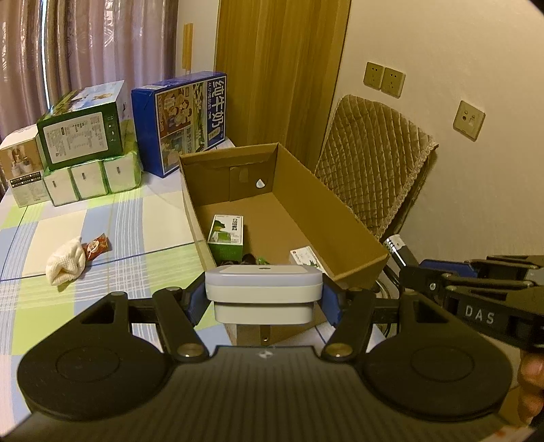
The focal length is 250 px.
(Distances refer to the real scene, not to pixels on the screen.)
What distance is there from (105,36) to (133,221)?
4.042ft

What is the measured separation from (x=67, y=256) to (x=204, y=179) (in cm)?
30.9

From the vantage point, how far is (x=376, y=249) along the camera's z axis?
1.048ft

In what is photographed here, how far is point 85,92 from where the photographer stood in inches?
19.43

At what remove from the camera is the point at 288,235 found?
500 millimetres

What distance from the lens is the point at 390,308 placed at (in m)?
0.09

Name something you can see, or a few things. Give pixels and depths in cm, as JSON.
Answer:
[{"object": "open cardboard box", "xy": [340, 231], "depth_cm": 39.3}, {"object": "checked cloth", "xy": [102, 224], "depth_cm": 46.3}, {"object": "blue milk carton", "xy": [184, 119], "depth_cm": 58.8}]

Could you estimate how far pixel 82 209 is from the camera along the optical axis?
0.49 meters

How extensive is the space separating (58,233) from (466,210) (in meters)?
1.05

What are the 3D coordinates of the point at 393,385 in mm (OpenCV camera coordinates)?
(29, 39, 43)

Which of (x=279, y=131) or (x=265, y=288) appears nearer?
(x=265, y=288)

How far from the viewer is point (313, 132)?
1.02 m

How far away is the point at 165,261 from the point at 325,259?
0.944 feet

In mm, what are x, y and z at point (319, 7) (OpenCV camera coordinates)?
(191, -731, 654)

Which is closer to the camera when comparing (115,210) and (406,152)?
(115,210)

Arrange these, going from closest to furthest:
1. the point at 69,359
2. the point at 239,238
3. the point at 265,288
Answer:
the point at 69,359 → the point at 265,288 → the point at 239,238

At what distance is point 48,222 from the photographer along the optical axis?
1.426 ft

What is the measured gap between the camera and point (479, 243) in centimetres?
54.0
